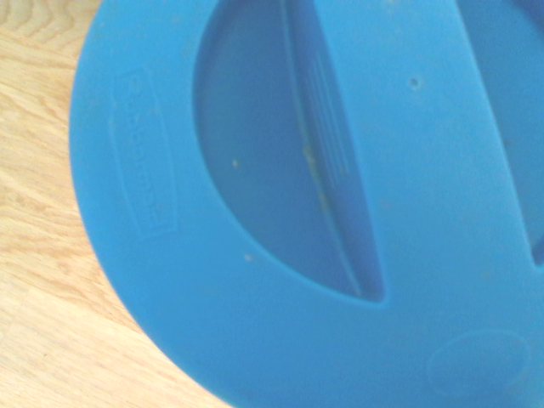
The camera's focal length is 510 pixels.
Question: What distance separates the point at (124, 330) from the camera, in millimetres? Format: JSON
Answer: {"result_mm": 324}

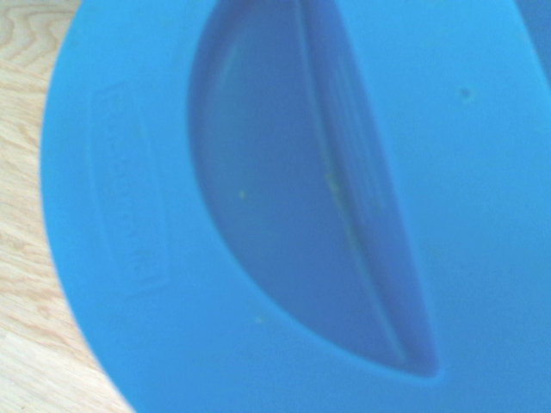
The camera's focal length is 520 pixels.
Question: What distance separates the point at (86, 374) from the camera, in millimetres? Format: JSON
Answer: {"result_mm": 301}

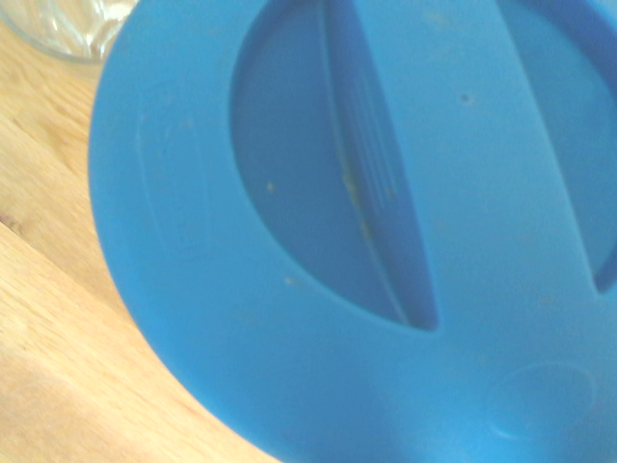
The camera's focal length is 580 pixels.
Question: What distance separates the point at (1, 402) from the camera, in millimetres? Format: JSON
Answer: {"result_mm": 352}

